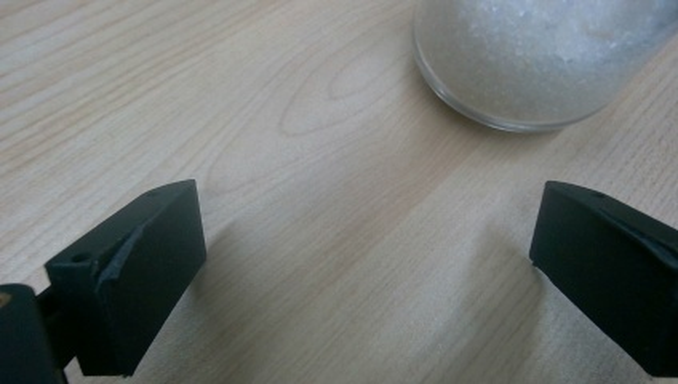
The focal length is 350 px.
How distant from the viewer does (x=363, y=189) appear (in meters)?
0.148

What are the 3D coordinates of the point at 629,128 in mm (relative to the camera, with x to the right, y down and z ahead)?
(138, -30, 164)

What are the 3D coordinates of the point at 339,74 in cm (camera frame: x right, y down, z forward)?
(0.0, -5.6, 16.3)

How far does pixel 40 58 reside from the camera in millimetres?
163

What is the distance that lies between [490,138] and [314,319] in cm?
11.0

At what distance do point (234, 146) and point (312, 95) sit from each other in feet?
0.139

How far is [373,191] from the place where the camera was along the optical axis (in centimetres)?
14.8

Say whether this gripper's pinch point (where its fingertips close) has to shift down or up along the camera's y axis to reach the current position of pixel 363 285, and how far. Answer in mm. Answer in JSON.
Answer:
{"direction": "down", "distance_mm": 29}

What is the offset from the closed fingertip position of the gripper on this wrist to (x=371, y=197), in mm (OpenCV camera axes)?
(4, -5, 33)

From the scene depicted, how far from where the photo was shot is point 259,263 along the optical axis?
0.137 meters

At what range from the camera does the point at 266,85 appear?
6.34 inches

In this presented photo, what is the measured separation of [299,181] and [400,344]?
0.075 meters

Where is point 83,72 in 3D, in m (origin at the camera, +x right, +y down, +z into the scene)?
(-0.120, -0.056, 0.161)

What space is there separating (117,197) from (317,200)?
0.271 ft

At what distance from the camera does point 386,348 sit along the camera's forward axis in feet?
0.421

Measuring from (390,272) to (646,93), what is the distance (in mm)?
159

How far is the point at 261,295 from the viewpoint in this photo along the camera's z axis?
0.133m

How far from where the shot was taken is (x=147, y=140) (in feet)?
0.497

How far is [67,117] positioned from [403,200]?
0.153 metres

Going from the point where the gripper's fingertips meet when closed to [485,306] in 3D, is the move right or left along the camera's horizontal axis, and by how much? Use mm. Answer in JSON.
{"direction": "right", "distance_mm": 47}

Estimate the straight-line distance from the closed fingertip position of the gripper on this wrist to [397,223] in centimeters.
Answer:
3.4

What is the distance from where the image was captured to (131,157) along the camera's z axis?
0.149 metres
